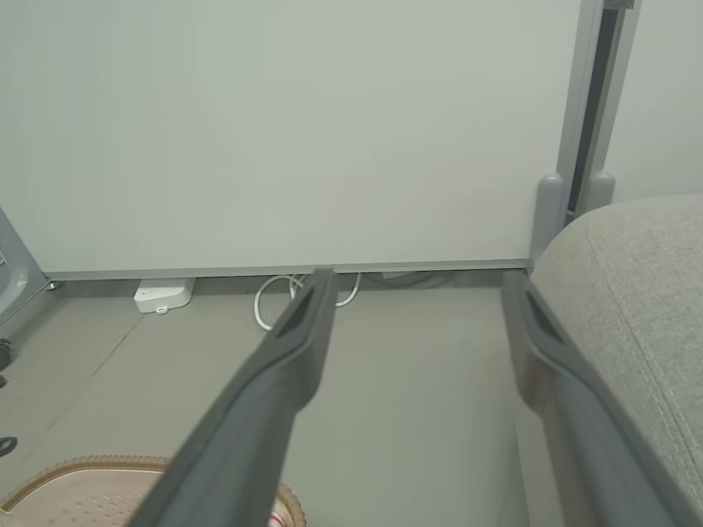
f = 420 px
Prompt: What's the as-the-crow-flies distance from point column 100, row 472 to point column 209, row 457 (centimetres)? Return JSON.
Response: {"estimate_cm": 45.8}

Prompt: How far from the camera would you say point column 575, row 397 is (centimetres)? Return JSON.
Response: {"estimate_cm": 6.4}

Prompt: How much is the distance from point column 401, row 239 to point column 516, row 449 (centimetres)? Return JSON.
Response: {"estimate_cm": 37.5}

Prompt: Looking at this photo, would you say point column 67, row 497 is nearer to the camera than point column 516, row 449? Return JSON.
Response: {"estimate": true}

Prompt: How far is point column 67, row 497 located from point column 575, row 397 (centimetres)? Return JSON.
Response: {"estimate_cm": 53.0}

